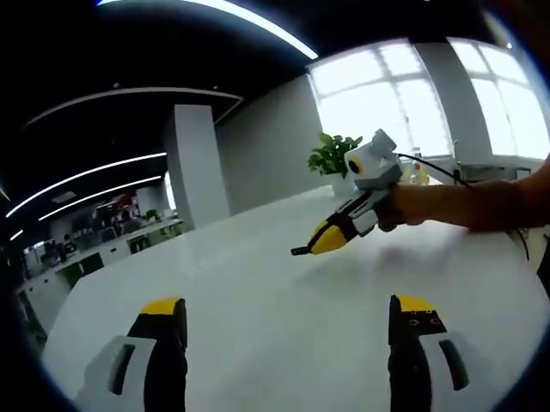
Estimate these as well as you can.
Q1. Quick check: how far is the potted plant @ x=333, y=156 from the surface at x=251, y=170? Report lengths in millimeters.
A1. 2496 mm

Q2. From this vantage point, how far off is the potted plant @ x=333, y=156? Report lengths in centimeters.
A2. 92.7 cm

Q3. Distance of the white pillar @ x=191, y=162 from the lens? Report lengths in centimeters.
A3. 227.7 cm

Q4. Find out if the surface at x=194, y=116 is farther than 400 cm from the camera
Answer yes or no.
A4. no

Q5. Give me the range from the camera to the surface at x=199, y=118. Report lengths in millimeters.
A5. 2315 mm

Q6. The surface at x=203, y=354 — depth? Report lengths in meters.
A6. 0.131 m

